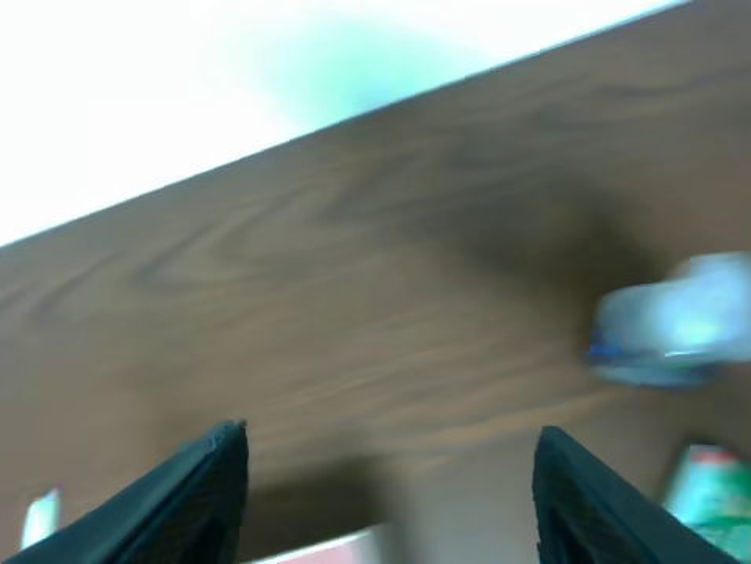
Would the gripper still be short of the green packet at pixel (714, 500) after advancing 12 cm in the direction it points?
Yes
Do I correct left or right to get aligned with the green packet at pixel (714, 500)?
right
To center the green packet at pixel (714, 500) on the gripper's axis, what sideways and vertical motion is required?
Right by 21.8 cm, down by 20.2 cm
